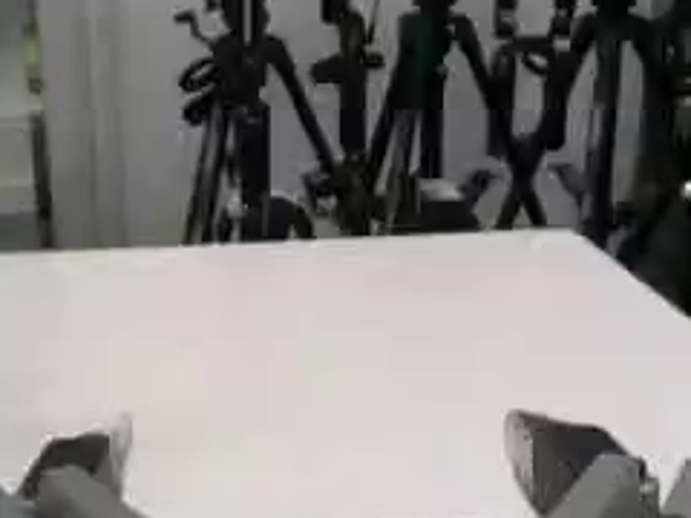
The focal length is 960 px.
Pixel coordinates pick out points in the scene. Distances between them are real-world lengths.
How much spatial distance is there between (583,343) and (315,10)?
123.8 cm

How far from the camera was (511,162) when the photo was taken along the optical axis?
1470 mm

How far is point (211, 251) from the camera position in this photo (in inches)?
28.44

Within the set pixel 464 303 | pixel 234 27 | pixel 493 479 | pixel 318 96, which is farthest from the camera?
pixel 318 96

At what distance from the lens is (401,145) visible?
134.8 centimetres

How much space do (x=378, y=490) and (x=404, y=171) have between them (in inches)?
38.10

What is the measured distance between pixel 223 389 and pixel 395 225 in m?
0.85

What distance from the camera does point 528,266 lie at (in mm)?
696

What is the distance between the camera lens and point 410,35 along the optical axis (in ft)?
4.39

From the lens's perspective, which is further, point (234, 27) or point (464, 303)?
point (234, 27)

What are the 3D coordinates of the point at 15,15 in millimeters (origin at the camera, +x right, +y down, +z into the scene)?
(-507, -373, 1435)

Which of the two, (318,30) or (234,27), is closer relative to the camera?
(234,27)

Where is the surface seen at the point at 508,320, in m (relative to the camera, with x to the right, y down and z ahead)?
(0.100, 0.038, 0.595)

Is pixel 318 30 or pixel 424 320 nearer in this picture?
pixel 424 320

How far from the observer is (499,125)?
4.767 ft

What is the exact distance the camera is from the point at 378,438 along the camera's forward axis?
0.46 metres

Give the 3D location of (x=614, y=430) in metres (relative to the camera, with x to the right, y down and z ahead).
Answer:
(0.130, 0.083, 0.469)

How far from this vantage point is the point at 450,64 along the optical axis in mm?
1476

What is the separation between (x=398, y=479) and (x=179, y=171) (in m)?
1.36

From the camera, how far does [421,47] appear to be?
4.372ft

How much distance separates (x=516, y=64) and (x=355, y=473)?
3.701ft

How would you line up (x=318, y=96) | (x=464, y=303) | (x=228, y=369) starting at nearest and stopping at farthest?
(x=228, y=369) < (x=464, y=303) < (x=318, y=96)

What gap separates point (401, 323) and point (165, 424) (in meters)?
0.18
